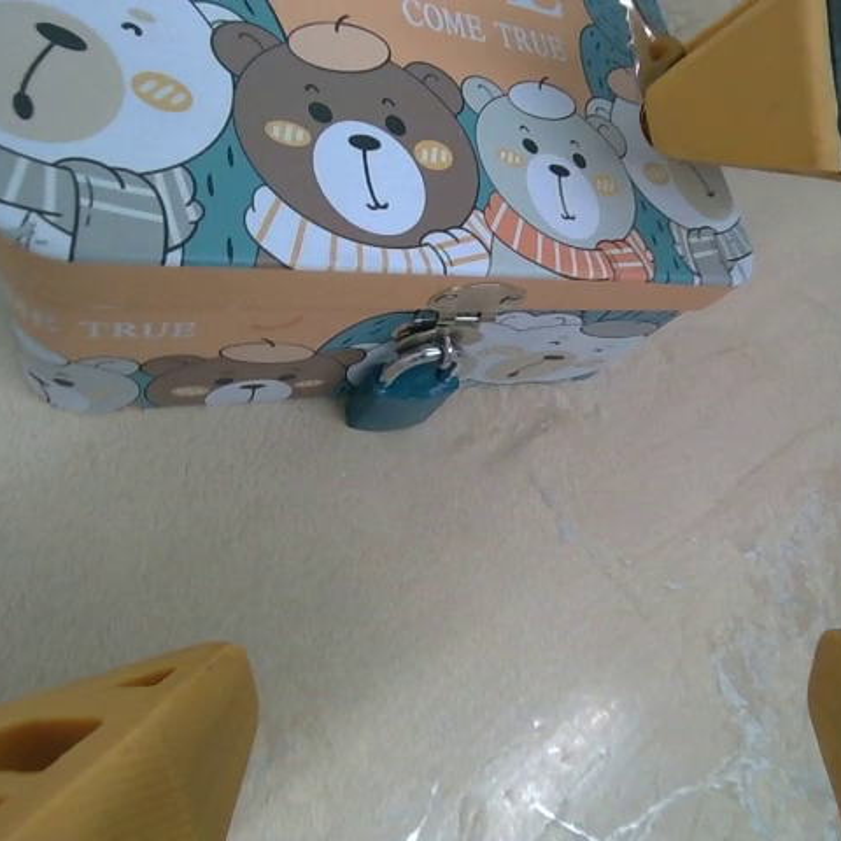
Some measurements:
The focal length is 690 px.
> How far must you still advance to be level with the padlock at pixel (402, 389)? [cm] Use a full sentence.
The forward offset of the padlock at pixel (402, 389) from the gripper's fingertips along the tool axis is 9.2 cm.
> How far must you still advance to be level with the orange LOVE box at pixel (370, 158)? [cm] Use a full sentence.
The forward offset of the orange LOVE box at pixel (370, 158) from the gripper's fingertips along the tool axis is 7.4 cm.
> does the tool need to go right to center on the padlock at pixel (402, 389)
no
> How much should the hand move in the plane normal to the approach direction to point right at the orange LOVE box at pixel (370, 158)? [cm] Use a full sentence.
To line the gripper up with the orange LOVE box at pixel (370, 158) in its own frame, it should move 3.1 cm left and 5.9 cm up.
